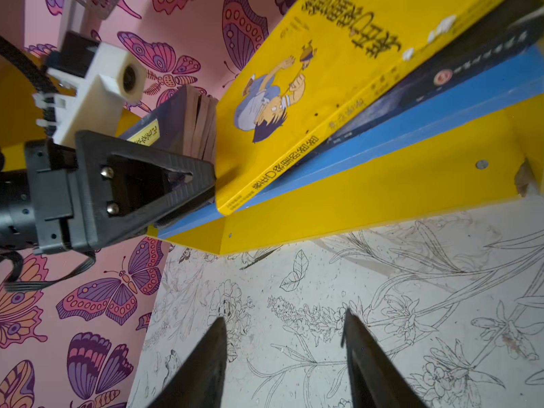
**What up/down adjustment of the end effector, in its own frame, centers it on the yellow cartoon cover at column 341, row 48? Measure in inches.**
4.0 inches up.

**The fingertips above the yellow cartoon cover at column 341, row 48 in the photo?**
No.

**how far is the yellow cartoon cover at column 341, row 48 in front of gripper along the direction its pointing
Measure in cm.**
10.6 centimetres.

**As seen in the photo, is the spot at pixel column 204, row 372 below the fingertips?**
Yes.

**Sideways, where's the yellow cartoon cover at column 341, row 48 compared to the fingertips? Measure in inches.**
1.5 inches to the right.

